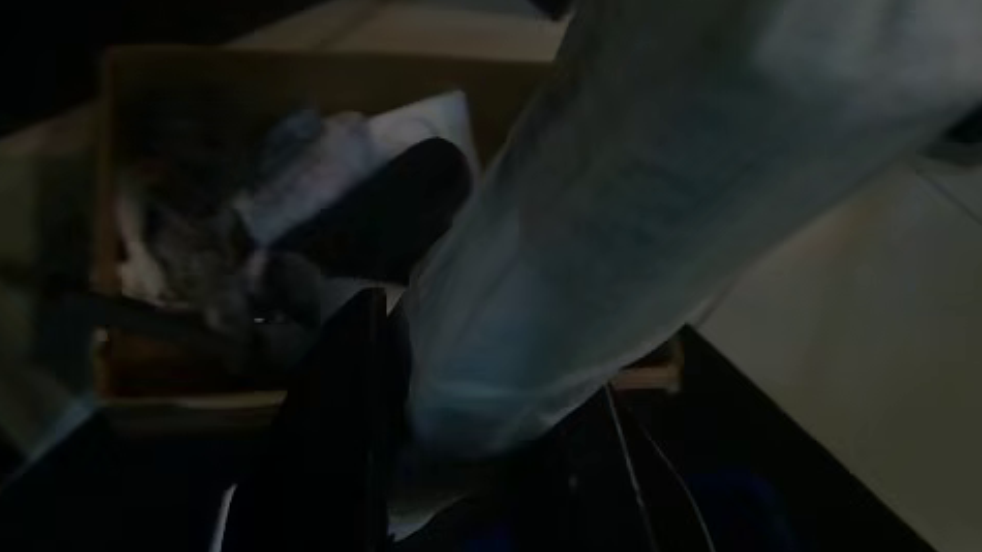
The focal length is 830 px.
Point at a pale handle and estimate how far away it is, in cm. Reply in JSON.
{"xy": [720, 96], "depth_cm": 5.1}
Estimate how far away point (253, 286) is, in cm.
54.4
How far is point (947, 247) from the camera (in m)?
0.811
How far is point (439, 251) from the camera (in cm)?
7.4
